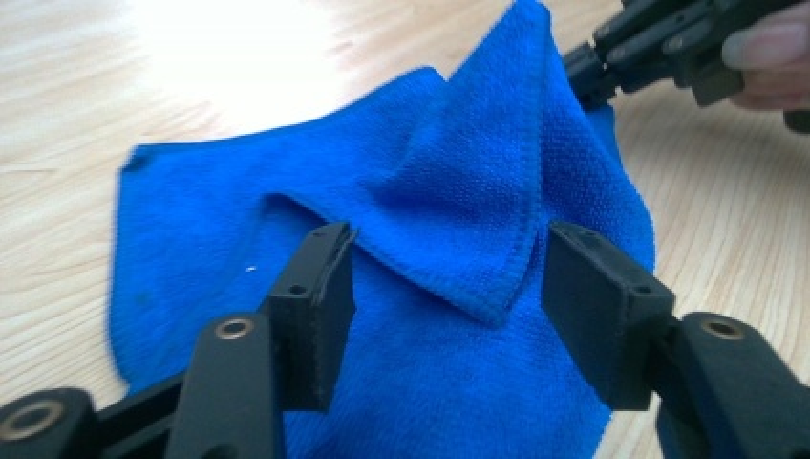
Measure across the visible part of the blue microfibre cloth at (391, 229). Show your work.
Real size ≈ 19.0 cm
Edge pixels: (119, 229), (650, 229)
Apparent size = 650 − 119 = 531 px
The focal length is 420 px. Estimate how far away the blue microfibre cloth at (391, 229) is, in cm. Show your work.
Distance = focal length × real size ÷ apparent size = 420 × 19.0 ÷ 531 = 15.0 cm
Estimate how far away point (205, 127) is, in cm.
20.1
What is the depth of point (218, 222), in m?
0.163
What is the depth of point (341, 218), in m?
0.157
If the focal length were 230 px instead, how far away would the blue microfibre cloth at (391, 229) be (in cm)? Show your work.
Distance = focal length × real size ÷ apparent size = 230 × 19.0 ÷ 531 = 8.2 cm
